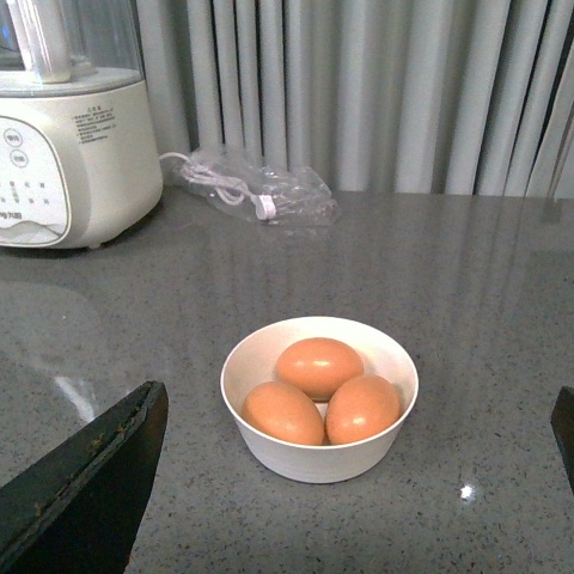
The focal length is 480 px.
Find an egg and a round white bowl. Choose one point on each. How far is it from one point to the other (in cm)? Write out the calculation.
Egg: at (365, 405), depth ≈ 26.6 cm
Round white bowl: at (250, 364), depth ≈ 31.7 cm
Gap in the image plane ≈ 7.3 cm
Depth gap = 31.7 − 26.6 = 5.1 cm
Straight-line distance = √(gap in the image plane² + depth gap²) = √(7.3² + 5.1²) = 8.9 cm
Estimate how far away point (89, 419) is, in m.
0.32
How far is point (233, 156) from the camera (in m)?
0.70
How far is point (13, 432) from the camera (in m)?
0.31
